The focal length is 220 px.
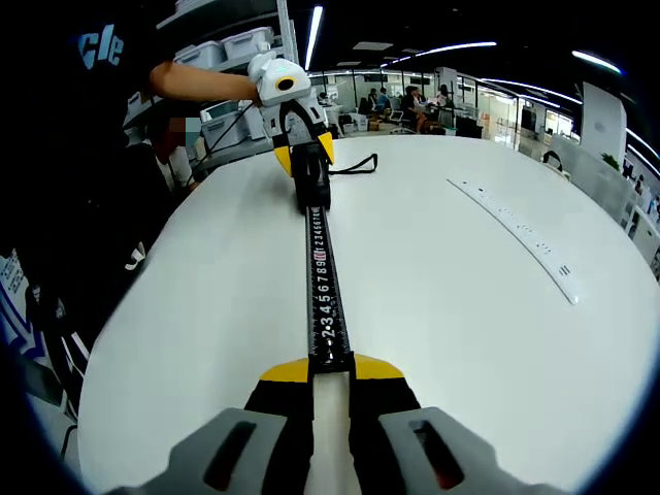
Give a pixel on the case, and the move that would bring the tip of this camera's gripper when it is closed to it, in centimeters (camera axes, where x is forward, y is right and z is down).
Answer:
(310, 165), offset (12.5, -3.2, -16.9)

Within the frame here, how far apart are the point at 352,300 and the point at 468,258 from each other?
0.414ft

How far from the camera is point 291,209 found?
302 millimetres

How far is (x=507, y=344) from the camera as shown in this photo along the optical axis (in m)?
0.115

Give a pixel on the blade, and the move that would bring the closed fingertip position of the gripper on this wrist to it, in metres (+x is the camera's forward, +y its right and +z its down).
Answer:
(321, 290), offset (0.037, -0.014, -0.034)

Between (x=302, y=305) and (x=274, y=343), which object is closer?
(x=274, y=343)

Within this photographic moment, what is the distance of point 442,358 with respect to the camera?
123 mm

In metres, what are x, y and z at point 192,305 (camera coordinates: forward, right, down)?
(0.181, -0.142, 0.053)

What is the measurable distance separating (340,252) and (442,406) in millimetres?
166

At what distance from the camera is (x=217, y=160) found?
3.499ft

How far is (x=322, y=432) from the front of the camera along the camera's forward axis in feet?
0.316

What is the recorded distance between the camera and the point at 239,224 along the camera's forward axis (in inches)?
11.41

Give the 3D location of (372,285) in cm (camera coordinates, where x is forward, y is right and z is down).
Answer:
(18.2, 3.3, 2.7)

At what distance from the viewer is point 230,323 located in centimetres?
16.4

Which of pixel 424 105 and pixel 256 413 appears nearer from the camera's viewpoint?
pixel 256 413

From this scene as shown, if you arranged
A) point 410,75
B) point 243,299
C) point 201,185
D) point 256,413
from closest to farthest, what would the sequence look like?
point 256,413, point 243,299, point 201,185, point 410,75

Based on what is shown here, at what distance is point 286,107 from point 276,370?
0.340m

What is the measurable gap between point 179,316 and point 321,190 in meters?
0.215

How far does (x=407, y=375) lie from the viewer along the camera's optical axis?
11.8cm
